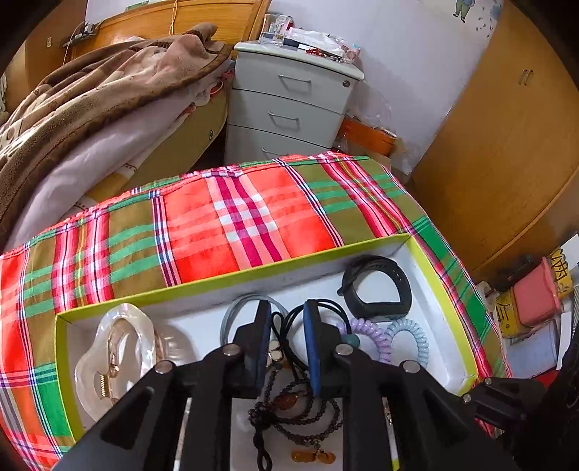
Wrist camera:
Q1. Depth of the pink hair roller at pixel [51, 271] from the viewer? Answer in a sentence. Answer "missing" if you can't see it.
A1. missing

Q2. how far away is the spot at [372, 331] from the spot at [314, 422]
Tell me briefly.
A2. Looks like 72 millimetres.

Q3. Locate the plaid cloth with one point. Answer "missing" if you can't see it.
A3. [253, 217]

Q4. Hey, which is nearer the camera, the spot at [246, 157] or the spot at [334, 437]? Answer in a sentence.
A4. The nearer one is the spot at [334, 437].

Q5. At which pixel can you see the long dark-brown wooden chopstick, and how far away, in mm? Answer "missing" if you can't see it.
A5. missing

